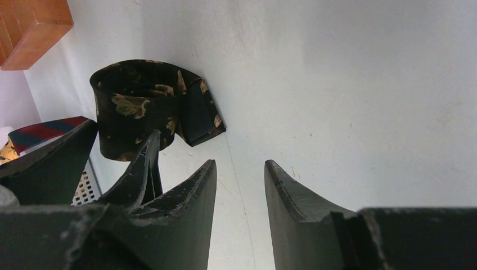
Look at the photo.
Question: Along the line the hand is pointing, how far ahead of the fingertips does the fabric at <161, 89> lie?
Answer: 11.7 cm or so.

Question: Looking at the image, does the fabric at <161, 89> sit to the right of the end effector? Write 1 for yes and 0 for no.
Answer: 0

